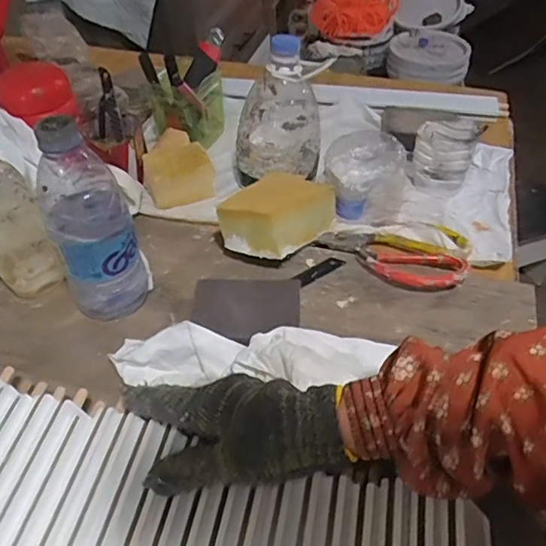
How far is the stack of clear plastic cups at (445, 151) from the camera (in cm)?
65.0
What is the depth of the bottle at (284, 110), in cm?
63.1
